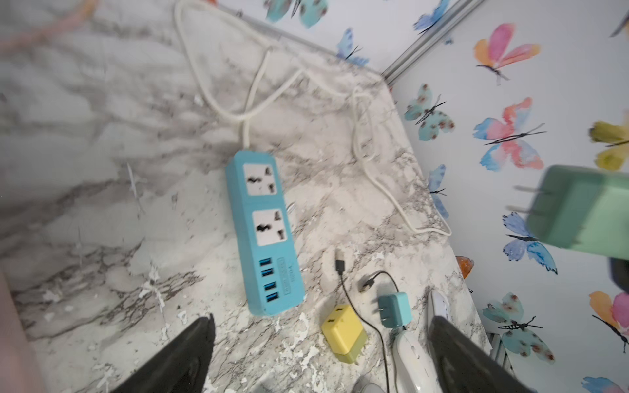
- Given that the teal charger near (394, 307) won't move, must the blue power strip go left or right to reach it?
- right
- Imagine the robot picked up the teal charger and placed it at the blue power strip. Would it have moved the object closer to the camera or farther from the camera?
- closer
